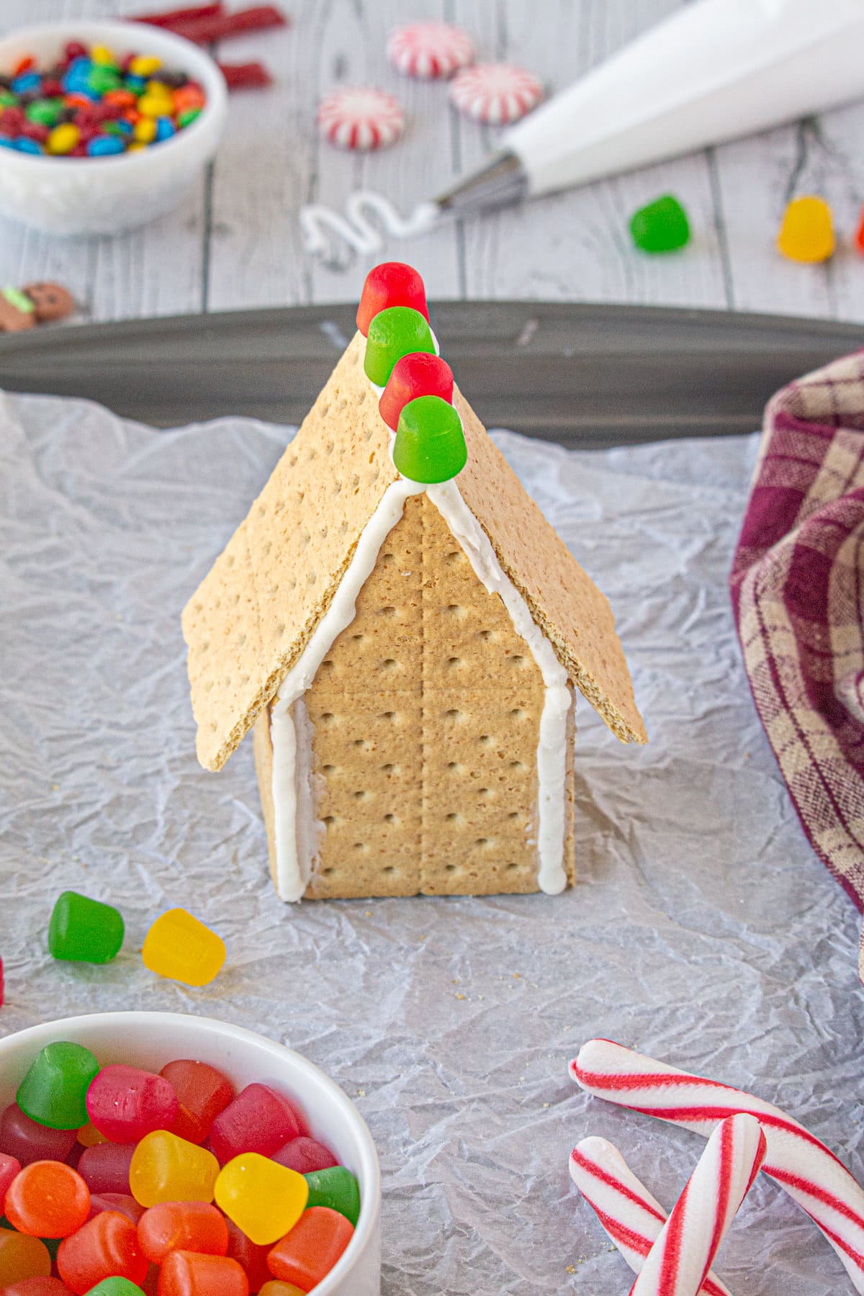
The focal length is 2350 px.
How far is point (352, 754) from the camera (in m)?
0.472
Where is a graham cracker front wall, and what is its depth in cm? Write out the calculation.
Pixel: (423, 731)
Opposite edges: (423, 891), (426, 498)
Size in pixels = sqrt((426 - 423)**2 + (891 - 498)**2) = 393 px
True size ~ 7.9 cm
Distance from the camera = focal length * true size / size in pixels = 2350 * 7.9 / 393 = 47.2 cm
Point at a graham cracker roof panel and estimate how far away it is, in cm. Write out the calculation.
Pixel: (284, 559)
Opposite edges: (199, 757), (361, 337)
Size in pixels = sqrt((361 - 199)**2 + (757 - 337)**2) = 450 px
True size ~ 8.8 cm
Distance from the camera = focal length * true size / size in pixels = 2350 * 8.8 / 450 = 46.0 cm
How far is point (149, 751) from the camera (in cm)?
53.0
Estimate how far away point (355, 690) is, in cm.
46.2
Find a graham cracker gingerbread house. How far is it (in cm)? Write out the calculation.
Pixel: (406, 641)
Opposite edges: (369, 278), (432, 889)
Size in pixels = sqrt((432 - 369)**2 + (889 - 278)**2) = 614 px
True size ~ 12.1 cm
Distance from the camera = focal length * true size / size in pixels = 2350 * 12.1 / 614 = 46.3 cm
